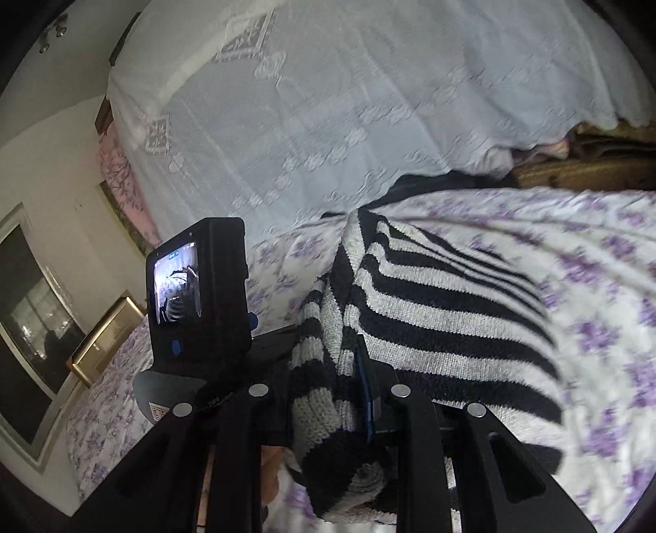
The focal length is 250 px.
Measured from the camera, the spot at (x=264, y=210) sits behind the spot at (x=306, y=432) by 611 mm.
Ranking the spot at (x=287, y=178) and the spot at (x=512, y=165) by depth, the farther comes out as the spot at (x=287, y=178).
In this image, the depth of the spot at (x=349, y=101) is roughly 440 mm.
